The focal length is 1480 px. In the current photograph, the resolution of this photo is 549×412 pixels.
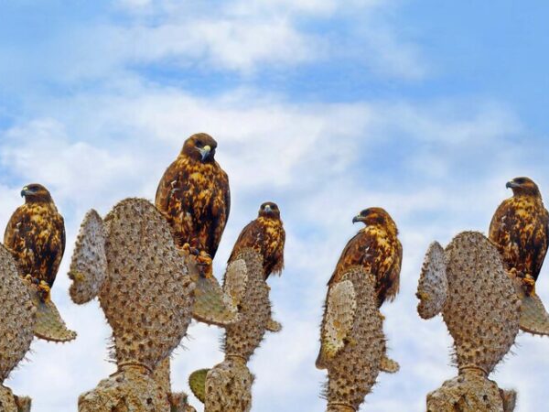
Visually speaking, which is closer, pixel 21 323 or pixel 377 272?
pixel 21 323

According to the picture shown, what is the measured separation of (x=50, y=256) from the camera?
15754mm

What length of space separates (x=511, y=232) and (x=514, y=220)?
17cm

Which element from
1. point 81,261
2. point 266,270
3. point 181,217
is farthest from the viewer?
point 266,270

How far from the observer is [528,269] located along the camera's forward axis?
16808mm

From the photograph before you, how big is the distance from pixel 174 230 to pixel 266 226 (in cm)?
357

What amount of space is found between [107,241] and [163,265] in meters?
0.51

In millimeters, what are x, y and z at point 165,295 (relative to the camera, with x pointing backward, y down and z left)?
(-12391, 750, 918)

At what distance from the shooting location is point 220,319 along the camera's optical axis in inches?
568

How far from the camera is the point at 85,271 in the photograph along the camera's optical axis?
39.2ft

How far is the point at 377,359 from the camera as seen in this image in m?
15.6

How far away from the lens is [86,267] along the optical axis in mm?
11957

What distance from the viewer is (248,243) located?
18.1m

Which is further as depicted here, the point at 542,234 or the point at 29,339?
the point at 542,234

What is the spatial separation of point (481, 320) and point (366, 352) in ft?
4.06

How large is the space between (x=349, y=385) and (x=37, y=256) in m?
3.58

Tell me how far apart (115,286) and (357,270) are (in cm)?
416

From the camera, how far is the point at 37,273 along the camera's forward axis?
15.7 meters

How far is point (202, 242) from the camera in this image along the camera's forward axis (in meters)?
15.0

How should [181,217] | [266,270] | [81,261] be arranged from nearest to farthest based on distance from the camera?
[81,261] < [181,217] < [266,270]

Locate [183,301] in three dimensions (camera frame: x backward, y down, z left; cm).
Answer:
(-1250, 81, 77)

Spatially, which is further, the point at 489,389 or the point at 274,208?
the point at 274,208

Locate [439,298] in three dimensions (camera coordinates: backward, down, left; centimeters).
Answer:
(-1498, 94, -167)
